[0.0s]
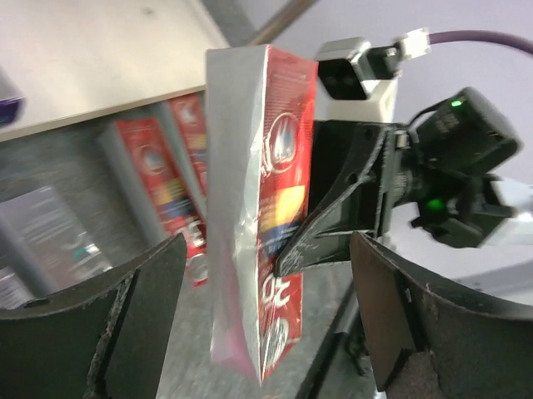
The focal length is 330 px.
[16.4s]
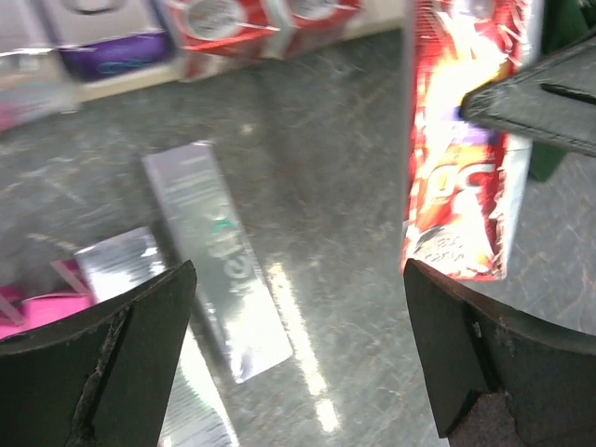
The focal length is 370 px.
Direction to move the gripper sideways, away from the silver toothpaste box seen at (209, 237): right.
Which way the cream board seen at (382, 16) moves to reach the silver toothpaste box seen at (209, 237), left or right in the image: left.
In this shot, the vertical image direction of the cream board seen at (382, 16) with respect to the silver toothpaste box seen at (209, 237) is up.
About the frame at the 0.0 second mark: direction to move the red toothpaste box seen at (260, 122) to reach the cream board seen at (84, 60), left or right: left
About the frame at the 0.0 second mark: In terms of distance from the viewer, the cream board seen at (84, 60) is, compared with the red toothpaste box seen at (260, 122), farther.
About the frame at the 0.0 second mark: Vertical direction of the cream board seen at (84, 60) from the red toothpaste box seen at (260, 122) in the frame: up
